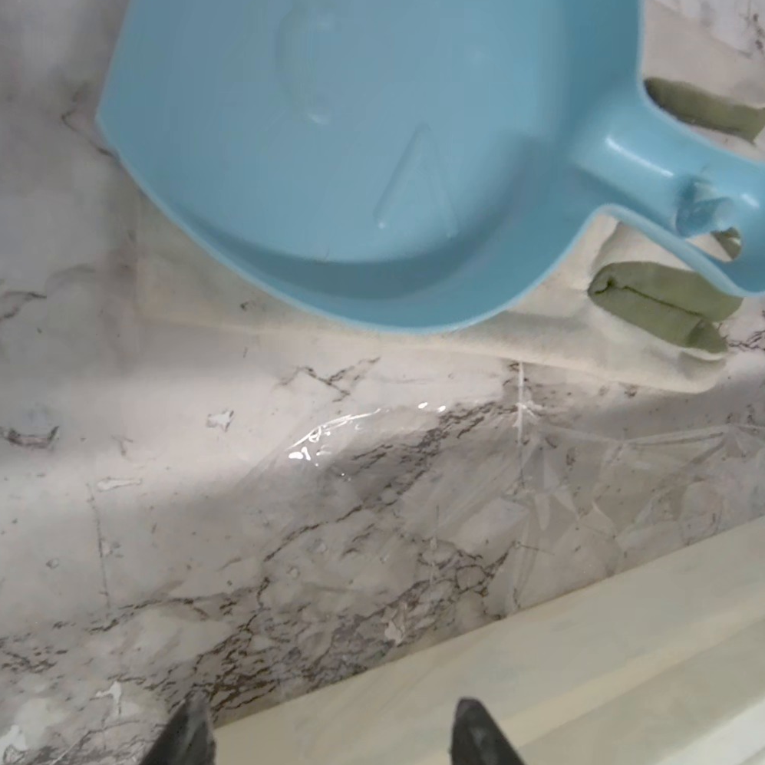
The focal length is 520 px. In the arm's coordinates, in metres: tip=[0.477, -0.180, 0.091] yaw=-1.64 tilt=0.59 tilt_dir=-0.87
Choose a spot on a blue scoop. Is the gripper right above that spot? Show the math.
Blue scoop: at (386, 126)
Going straight down, the gripper lands at: (225, 589)
Gap right in the image ≈ 0.044 m
Gap up in the image ≈ 0.128 m
Image right, in the arm's axes = (cos(yaw), sin(yaw)) = (cos(-1.64), sin(-1.64)) = (-0.069, -0.998)
Image up, in the arm's axes = (-sin(yaw), cos(yaw)) = (0.998, -0.069)
Move = gap right · image right + gap up · image up = 0.044 · (-0.069, -0.998) + 0.128 · (0.998, -0.069) = (0.125, -0.053) m
Target = tip + move = (0.477, -0.180) + (0.125, -0.053) = (0.602, -0.233) m
Length of the move = √(0.125² + (-0.053)²) = 0.136 m
Lined up (within 0.02 m)? 0.136 ≥ 0.02, so no
